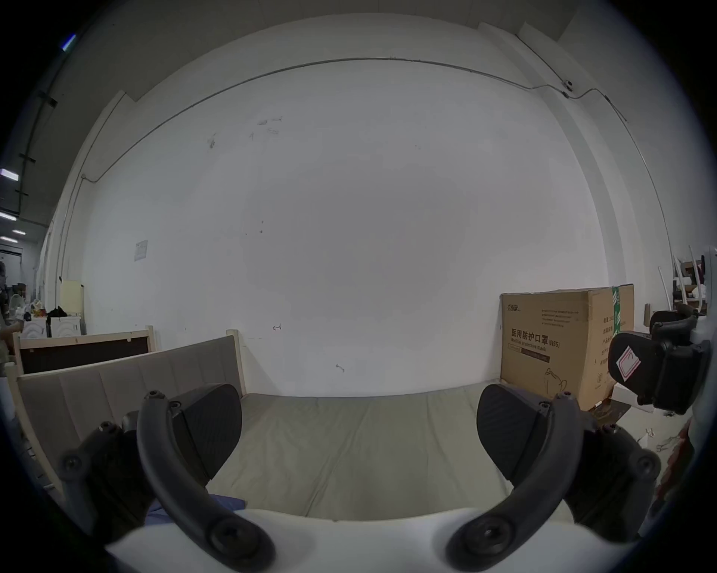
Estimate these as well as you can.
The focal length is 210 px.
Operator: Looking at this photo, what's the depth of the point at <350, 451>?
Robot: 57.3 cm
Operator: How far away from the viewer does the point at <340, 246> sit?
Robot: 109.5 cm
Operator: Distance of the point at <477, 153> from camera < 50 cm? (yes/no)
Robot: no
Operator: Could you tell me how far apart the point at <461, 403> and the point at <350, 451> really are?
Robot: 55.6 cm
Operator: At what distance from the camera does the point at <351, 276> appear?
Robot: 108.4 cm
